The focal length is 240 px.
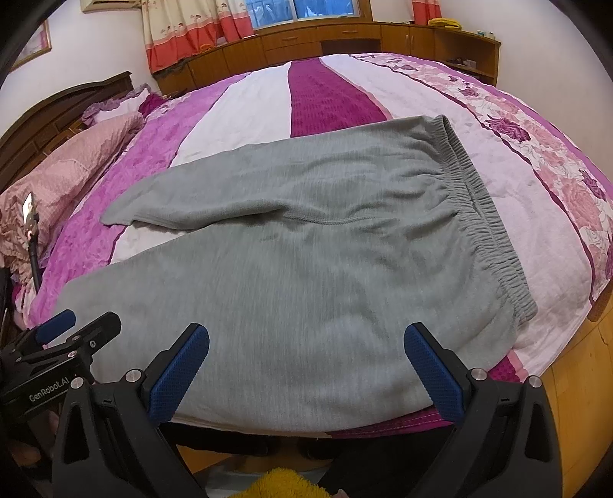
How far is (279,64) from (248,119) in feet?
6.408

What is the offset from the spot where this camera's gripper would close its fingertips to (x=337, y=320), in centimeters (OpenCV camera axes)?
(2.2, 1.0, 4.0)

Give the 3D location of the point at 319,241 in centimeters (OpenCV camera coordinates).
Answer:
(1.2, -1.4, 21.2)

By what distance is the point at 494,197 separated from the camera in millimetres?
206

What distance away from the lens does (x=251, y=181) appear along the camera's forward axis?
294mm

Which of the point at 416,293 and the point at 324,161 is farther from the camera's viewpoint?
the point at 324,161

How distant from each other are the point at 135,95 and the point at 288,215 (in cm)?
198.6

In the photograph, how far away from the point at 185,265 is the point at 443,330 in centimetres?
24.3

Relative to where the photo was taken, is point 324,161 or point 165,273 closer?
point 165,273

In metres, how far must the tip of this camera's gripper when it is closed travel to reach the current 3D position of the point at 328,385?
0.058

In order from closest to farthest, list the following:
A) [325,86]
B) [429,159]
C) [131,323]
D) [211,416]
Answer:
1. [211,416]
2. [131,323]
3. [429,159]
4. [325,86]

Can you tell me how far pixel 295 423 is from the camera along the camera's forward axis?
0.455 ft

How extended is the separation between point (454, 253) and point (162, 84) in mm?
2830

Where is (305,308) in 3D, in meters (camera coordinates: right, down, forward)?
(0.000, 0.039, 0.179)

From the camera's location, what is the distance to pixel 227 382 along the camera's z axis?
15.5 centimetres

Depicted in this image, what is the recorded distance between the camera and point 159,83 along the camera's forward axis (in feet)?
5.259

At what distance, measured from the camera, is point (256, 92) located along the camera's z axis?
0.647 meters

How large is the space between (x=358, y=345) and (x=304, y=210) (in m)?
0.134

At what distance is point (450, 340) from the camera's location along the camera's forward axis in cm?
13.8

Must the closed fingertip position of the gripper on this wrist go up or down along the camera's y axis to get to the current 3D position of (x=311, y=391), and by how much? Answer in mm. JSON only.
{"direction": "down", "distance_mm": 58}

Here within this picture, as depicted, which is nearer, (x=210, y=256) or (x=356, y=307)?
(x=356, y=307)

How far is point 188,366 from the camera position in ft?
0.267

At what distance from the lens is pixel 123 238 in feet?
0.946

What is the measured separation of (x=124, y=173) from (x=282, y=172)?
0.540m

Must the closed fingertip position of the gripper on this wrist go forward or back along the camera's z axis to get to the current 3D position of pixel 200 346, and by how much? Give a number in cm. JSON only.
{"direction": "back", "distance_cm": 3.3}

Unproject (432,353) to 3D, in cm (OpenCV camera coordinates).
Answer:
(4.9, 3.8, 7.7)

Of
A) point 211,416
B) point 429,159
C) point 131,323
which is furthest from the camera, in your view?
point 429,159
